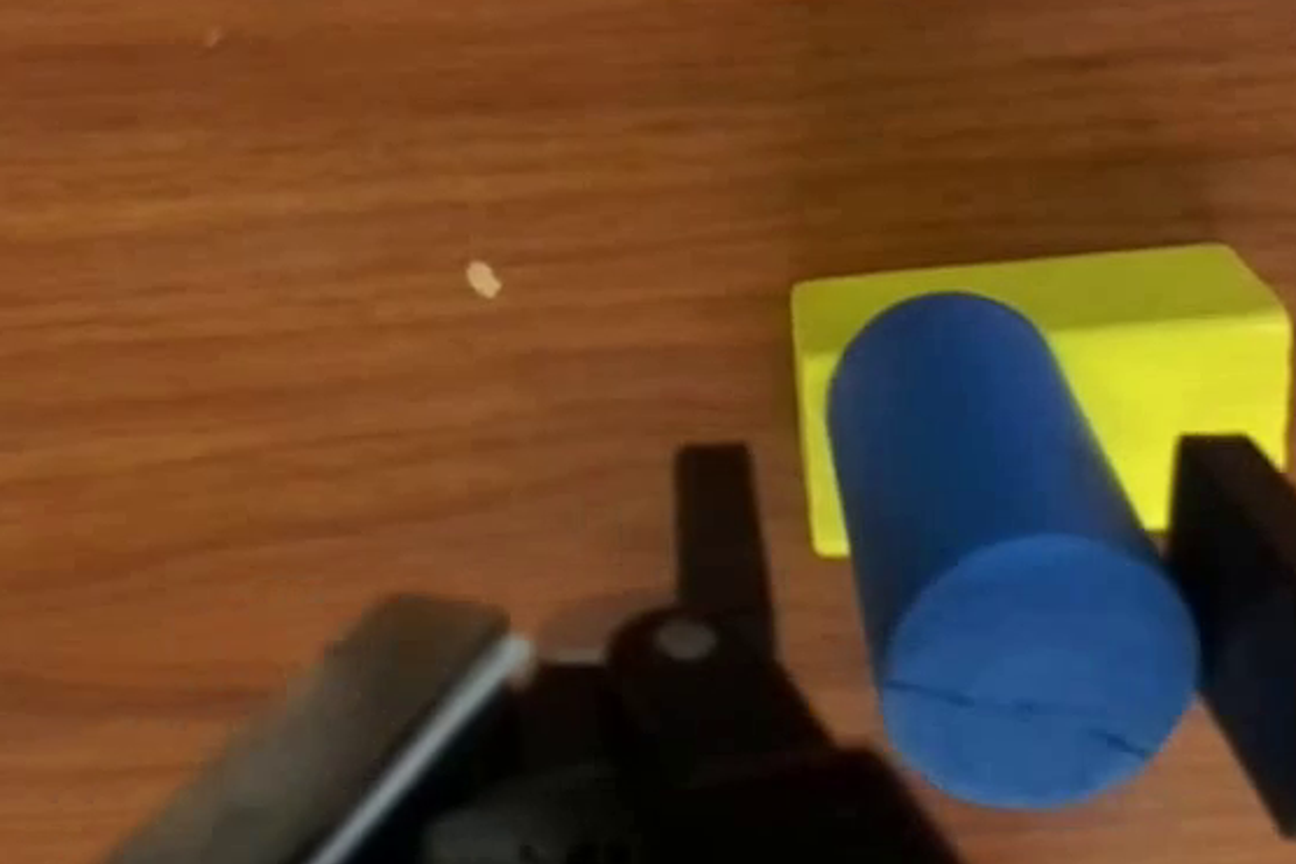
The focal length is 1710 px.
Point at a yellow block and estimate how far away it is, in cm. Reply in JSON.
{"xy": [1157, 317], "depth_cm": 20.3}
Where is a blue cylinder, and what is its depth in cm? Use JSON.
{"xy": [1024, 608], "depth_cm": 14.8}
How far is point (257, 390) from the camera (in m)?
0.242
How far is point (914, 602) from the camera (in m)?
0.148
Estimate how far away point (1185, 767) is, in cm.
26.5
